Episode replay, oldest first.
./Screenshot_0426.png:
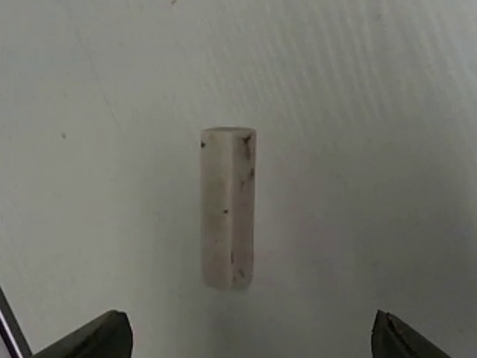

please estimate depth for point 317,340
21.1 centimetres

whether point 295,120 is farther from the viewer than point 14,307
No

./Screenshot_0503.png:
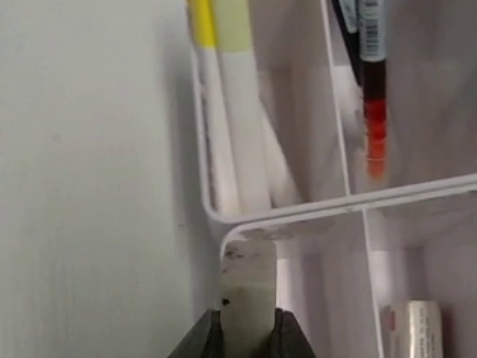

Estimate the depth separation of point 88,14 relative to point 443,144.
7.9 centimetres

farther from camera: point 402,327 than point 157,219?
No

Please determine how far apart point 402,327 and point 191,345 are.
15.7 centimetres

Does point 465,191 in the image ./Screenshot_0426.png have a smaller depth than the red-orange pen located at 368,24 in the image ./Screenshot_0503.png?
Yes

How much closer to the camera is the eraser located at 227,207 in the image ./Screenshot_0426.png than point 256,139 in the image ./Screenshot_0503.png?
4.8 centimetres

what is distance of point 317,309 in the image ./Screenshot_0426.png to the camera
20.9 centimetres

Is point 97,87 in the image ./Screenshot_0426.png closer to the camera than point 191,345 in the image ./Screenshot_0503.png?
No

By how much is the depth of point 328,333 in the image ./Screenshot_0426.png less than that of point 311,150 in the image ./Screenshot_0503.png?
4.9 centimetres

